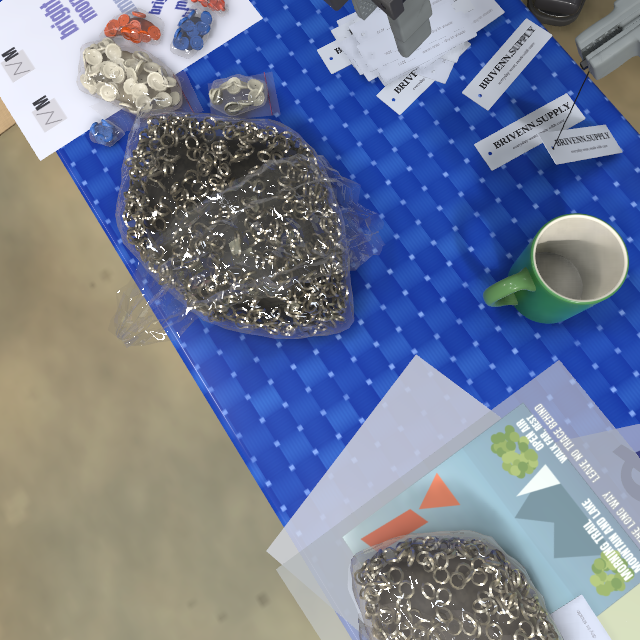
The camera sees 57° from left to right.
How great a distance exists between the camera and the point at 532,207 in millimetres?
599

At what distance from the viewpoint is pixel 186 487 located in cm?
91.7

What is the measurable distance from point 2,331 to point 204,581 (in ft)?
1.749

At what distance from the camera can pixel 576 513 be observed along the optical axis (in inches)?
21.11

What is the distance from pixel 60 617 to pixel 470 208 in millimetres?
842

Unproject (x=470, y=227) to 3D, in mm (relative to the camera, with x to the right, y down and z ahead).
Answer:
(154, -95, 599)

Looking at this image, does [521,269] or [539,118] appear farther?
[539,118]

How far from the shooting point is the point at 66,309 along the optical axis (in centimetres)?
99.0

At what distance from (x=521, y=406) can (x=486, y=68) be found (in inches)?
14.30

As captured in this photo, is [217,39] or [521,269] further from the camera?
[217,39]

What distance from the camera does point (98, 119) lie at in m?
0.652

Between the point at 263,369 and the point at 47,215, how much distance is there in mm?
657

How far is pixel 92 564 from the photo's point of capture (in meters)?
0.903

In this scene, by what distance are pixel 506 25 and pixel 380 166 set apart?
216mm

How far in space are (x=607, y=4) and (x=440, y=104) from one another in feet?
2.135

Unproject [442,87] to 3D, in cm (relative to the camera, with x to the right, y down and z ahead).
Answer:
(13.3, -25.2, 63.3)

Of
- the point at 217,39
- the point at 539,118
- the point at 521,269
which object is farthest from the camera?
the point at 217,39

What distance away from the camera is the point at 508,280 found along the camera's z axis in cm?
50.0

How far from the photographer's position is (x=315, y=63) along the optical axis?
649mm

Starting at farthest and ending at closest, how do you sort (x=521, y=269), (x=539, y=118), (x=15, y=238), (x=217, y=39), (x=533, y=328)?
(x=15, y=238) > (x=217, y=39) > (x=539, y=118) > (x=533, y=328) > (x=521, y=269)

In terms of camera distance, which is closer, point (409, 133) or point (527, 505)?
point (527, 505)

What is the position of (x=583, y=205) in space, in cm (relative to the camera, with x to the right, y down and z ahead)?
(26.9, -11.7, 59.6)

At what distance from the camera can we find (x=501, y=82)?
629mm
